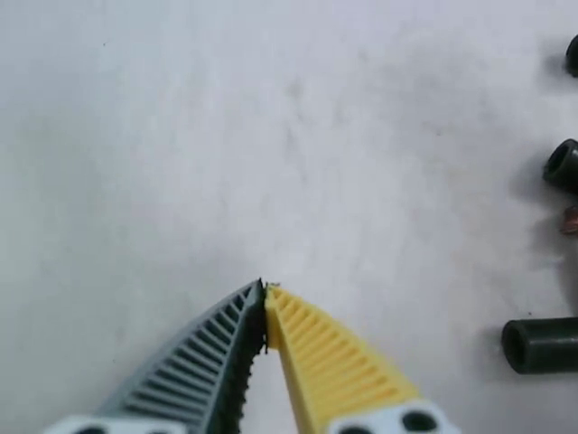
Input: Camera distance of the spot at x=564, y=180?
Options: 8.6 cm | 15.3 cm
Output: 15.3 cm
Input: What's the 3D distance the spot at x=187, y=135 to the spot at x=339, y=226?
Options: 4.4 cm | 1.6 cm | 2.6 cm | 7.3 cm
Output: 7.3 cm
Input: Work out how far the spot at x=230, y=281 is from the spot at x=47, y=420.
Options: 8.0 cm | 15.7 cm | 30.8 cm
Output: 8.0 cm
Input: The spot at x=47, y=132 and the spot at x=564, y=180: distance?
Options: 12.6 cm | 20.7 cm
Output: 20.7 cm
